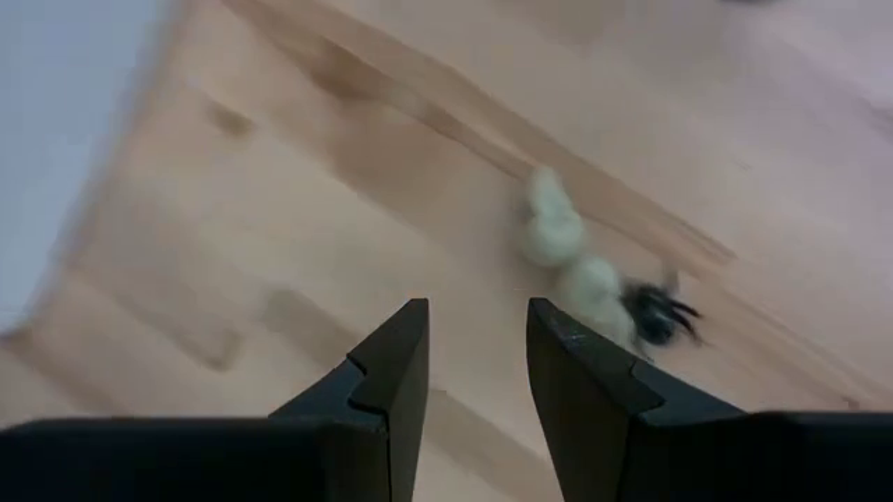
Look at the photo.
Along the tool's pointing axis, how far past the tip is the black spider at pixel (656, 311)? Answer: ~44 mm
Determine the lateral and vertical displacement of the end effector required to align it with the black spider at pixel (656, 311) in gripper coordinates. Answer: right 64 mm, down 21 mm
